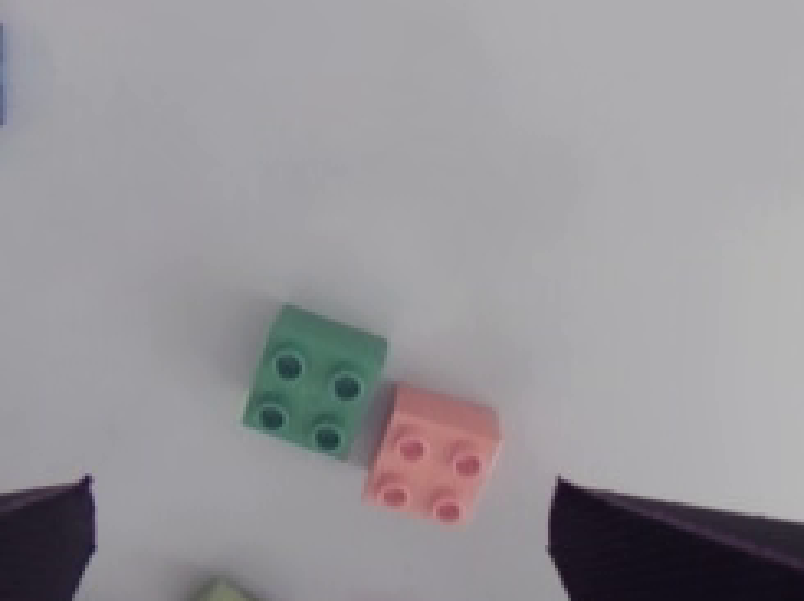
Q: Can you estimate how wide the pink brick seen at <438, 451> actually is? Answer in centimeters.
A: My estimate is 3.1 centimeters.
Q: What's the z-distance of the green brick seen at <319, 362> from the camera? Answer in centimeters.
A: It's roughly 19.5 centimeters from the lens.
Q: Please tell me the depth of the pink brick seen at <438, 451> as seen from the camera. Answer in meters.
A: It's roughly 0.199 meters from the lens.
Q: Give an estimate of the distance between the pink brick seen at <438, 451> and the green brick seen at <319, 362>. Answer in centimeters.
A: That's roughly 4.1 centimeters.
